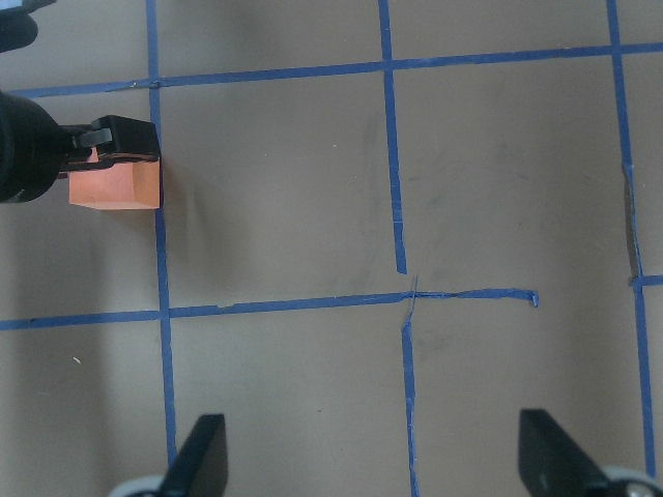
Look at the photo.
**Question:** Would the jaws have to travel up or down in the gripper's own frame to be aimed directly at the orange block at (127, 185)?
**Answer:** It's up in the gripper's frame.

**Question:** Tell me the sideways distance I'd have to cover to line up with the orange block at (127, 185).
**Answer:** 20.0 cm left.

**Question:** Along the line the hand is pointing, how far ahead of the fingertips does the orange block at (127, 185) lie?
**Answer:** I'd say 28.2 cm.

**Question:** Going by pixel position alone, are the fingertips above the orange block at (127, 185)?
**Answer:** No.

